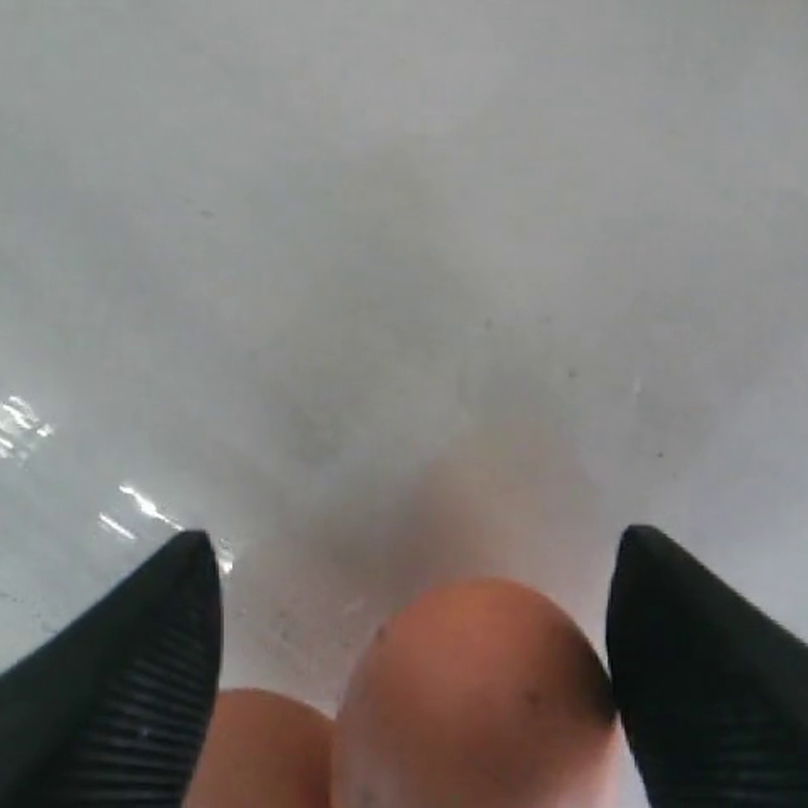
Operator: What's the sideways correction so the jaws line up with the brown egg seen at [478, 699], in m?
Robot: 0.008 metres to the right
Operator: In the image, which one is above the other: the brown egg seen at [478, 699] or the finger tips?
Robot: the finger tips
